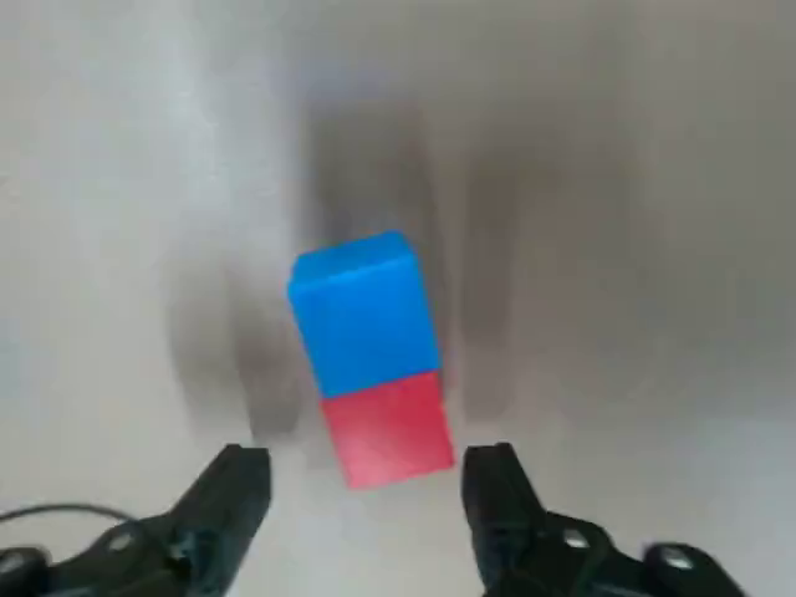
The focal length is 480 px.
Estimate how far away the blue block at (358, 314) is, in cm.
12.7
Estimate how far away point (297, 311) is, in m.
0.13
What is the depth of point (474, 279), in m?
0.17
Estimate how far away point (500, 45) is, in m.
0.14
